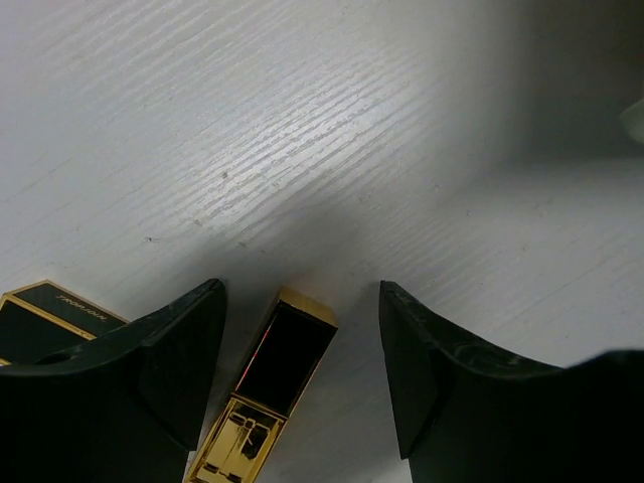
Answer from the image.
Comparing the surface at (483,83) with the surface at (410,305), the object at greater depth is the surface at (483,83).
Straight-line distance, the surface at (387,449) to the surface at (106,374): 0.130 m.
The range from the camera to the surface at (518,143) is 0.150 m.
The surface at (168,105) lies at roughly 0.141 m from the camera.
